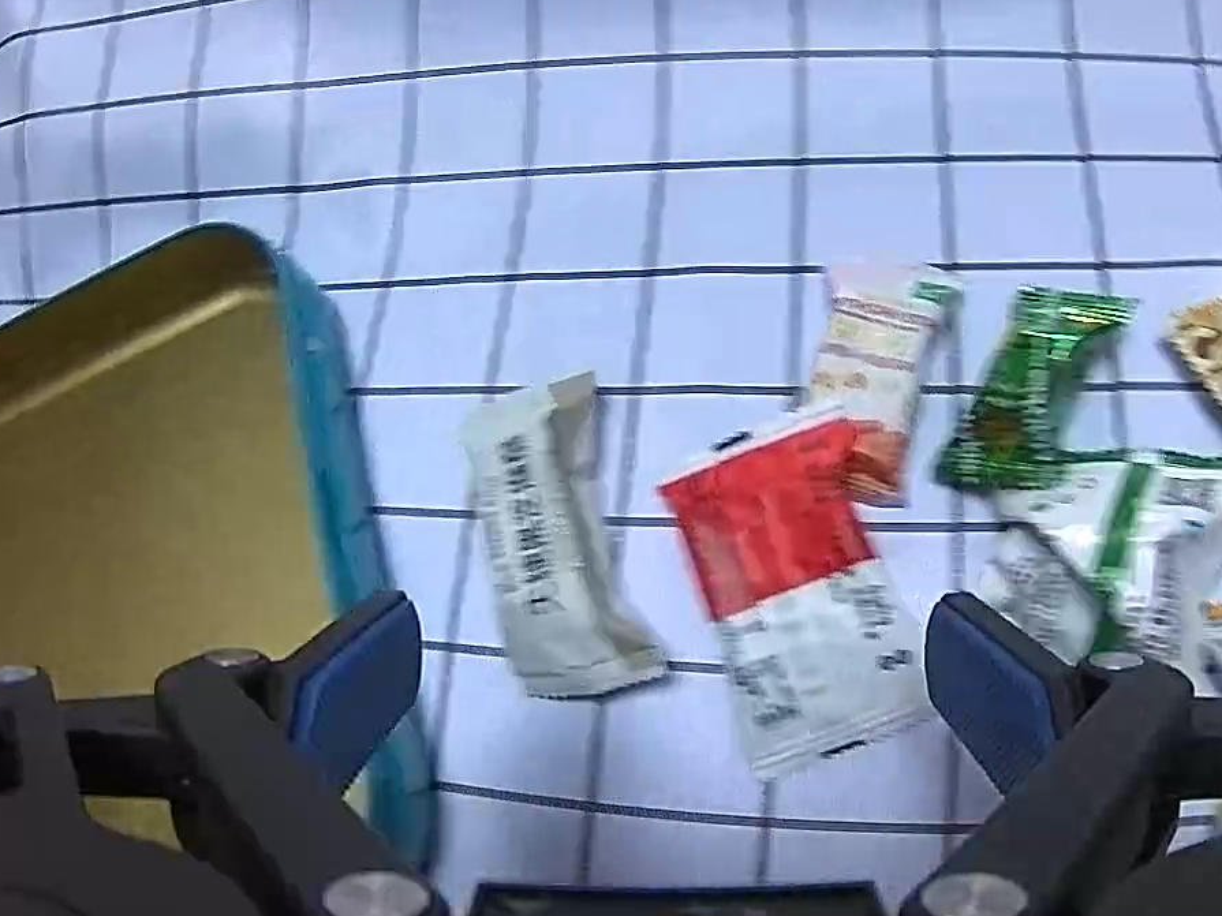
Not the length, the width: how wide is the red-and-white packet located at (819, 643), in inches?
1.6 in

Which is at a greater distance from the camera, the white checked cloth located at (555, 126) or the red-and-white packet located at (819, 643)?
the white checked cloth

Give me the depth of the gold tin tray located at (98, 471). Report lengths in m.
0.293 m

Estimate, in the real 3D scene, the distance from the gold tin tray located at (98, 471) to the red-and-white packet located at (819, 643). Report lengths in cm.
23.5 cm

